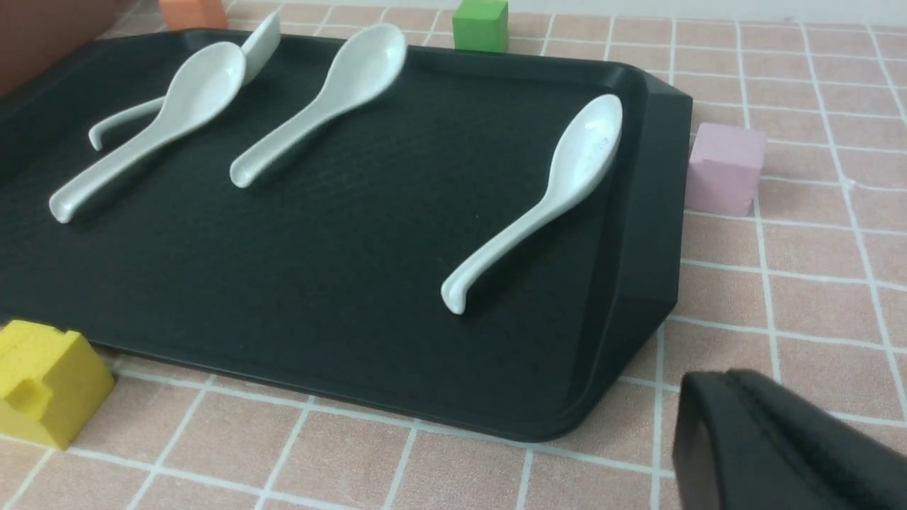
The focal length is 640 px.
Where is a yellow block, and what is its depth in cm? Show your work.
Location: (42, 382)
Opposite edges: (37, 444), (63, 330)
Apparent size = sqrt((63 - 37)**2 + (444 - 330)**2) = 117 px
Physical size ~ 5.0 cm
Depth = focal length * physical size / apparent size = 640 * 5.0 / 117 = 27.4 cm
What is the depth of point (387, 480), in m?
0.26
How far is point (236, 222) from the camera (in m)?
0.38
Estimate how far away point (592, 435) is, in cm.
26.8
